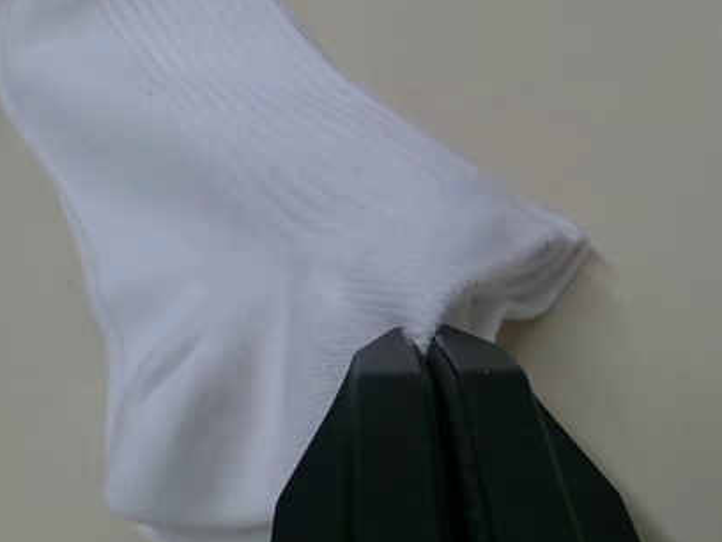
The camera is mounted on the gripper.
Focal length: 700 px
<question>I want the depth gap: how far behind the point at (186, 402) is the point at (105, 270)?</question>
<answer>Something like 3.2 cm.</answer>
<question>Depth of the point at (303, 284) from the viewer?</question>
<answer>12.5 cm.</answer>
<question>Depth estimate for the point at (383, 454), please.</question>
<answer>The point at (383, 454) sits about 6.5 cm away.</answer>
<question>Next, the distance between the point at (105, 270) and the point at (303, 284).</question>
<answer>Around 5.3 cm.</answer>
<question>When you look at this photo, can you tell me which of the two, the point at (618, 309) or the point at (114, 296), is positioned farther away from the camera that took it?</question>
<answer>It would be the point at (114, 296).</answer>
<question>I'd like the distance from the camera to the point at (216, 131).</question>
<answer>I'd say 16.0 cm.</answer>
